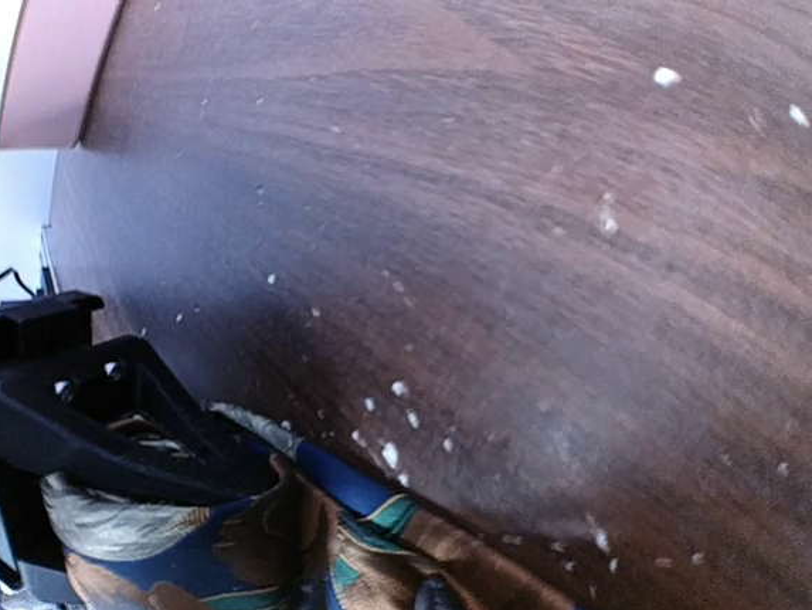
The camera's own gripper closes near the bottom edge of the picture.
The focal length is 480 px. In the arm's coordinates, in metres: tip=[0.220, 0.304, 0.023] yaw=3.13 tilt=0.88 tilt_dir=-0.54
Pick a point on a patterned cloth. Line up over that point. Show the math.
Patterned cloth: at (183, 580)
Spot straight below the gripper: (393, 585)
Gap right in the image ≈ -0.033 m
Gap up in the image ≈ -0.001 m
Image right, in the arm's axes = (cos(yaw), sin(yaw)) = (cos(3.13), sin(3.13)) = (-1.000, 0.012)
Image up, in the arm's axes = (-sin(yaw), cos(yaw)) = (-0.012, -1.000)
Move = gap right · image right + gap up · image up = -0.033 · (-1.000, 0.012) + (-0.001) · (-0.012, -1.000) = (0.033, 0.001) m
Goal = tip + move = (0.220, 0.304) + (0.033, 0.001) = (0.253, 0.305) m
Distance to move = √(0.033² + 0.001²) = 0.033 m
Lined up already (within 0.02 m)? 0.033 ≥ 0.02, so no
